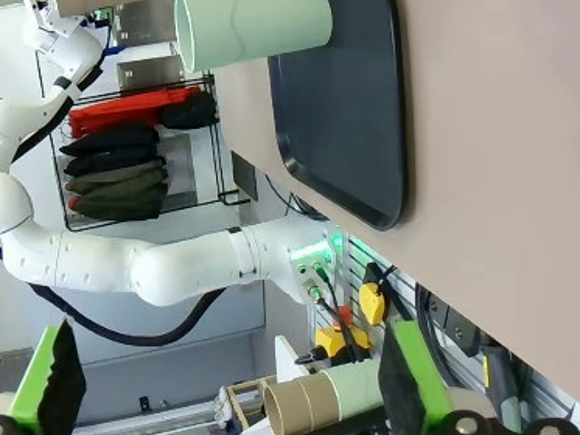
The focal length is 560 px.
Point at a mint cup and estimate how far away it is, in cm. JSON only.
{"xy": [227, 28], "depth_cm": 54.5}
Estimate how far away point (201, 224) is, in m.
4.499
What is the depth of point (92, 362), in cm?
437.1
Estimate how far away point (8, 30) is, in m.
3.963
